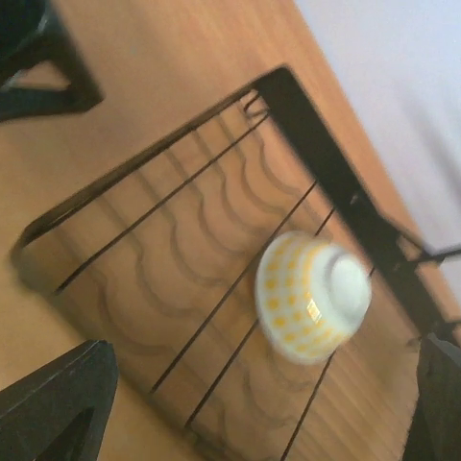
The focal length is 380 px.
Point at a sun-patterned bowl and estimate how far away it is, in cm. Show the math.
Location: (311, 283)
Endpoints: (287, 357), (329, 243)
Apparent span = √((329 - 287)² + (357 - 243)²) = 121 px
Actual span ≈ 10.7 cm
Distance = focal length × actual span / apparent span = 380 × 10.7 / 121 = 33.6 cm
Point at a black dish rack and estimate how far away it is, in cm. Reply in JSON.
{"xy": [177, 237], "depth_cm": 31.7}
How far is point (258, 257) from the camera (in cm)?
36.9
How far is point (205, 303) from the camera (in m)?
0.319
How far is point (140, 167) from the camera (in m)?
0.312
